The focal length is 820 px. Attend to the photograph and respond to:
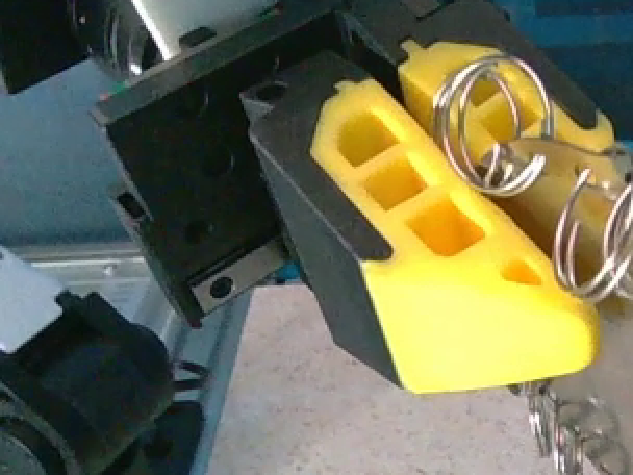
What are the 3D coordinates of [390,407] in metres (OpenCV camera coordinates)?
(0.051, 0.115, 0.554)

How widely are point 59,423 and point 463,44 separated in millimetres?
304

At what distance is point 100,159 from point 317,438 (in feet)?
1.090

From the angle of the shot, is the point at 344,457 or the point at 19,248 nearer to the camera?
the point at 344,457

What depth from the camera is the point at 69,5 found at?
0.863 feet

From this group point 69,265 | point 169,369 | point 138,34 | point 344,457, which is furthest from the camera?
point 69,265

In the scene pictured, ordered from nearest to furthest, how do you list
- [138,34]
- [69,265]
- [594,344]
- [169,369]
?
[594,344] → [138,34] → [169,369] → [69,265]

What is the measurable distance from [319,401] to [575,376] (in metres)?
0.446

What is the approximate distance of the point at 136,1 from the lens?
6.69 inches

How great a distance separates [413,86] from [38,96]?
614 mm

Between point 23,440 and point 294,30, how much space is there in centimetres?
30.0

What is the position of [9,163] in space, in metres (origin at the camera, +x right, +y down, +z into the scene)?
(-0.260, -0.064, 0.749)

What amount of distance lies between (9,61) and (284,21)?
0.402 ft

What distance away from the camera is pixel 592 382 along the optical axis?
0.440 ft

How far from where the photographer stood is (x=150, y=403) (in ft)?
1.407

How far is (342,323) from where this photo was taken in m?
0.165

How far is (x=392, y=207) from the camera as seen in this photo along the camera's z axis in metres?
0.143

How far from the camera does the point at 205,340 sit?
64.3 cm

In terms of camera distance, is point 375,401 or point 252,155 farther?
point 375,401

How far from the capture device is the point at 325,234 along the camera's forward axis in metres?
0.142

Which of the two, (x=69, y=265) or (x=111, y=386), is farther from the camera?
(x=69, y=265)

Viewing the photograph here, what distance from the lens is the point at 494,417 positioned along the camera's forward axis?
0.532m

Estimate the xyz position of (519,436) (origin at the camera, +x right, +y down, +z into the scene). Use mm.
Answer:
(131, 129, 514)
